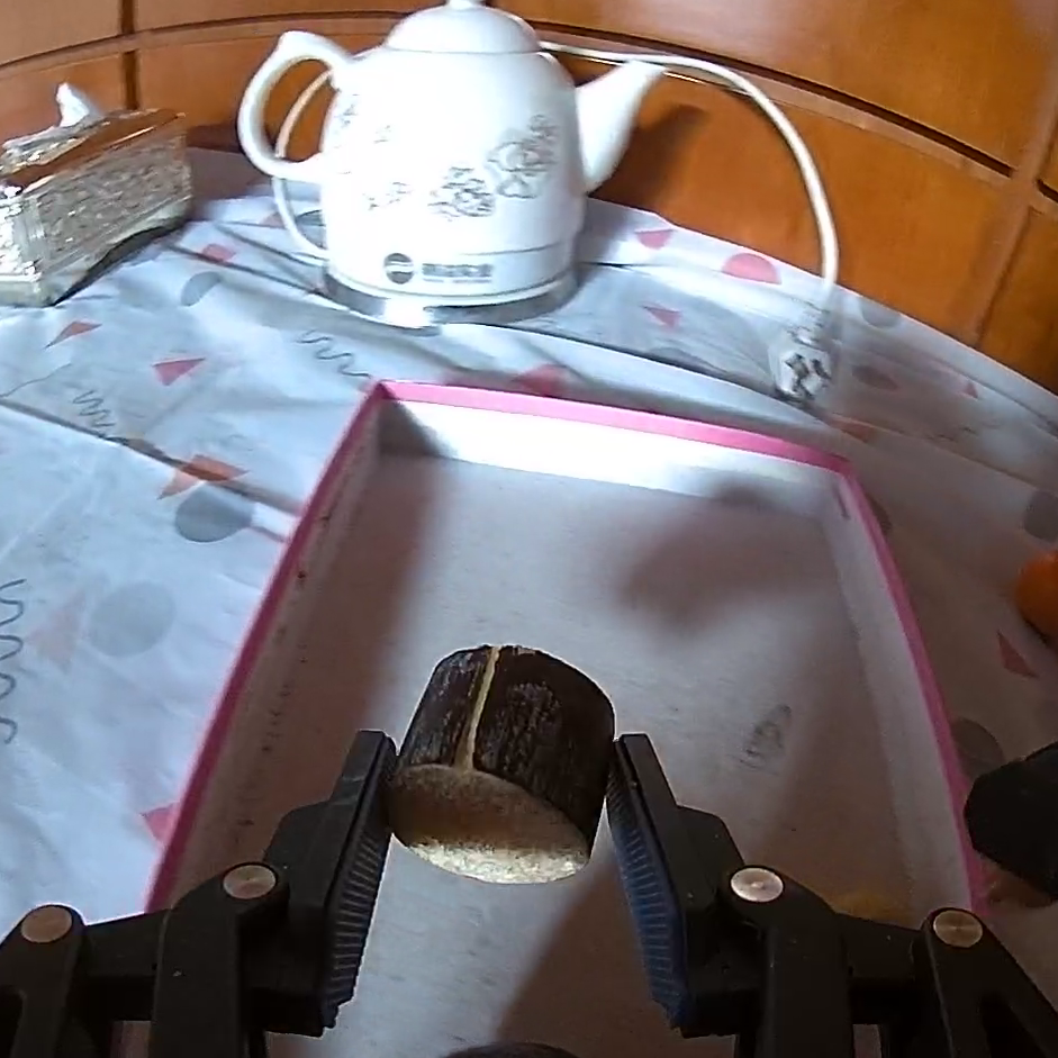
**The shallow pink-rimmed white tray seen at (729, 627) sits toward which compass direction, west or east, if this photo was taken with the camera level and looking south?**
west

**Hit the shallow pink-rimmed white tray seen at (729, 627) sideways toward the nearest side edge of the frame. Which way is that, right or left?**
right

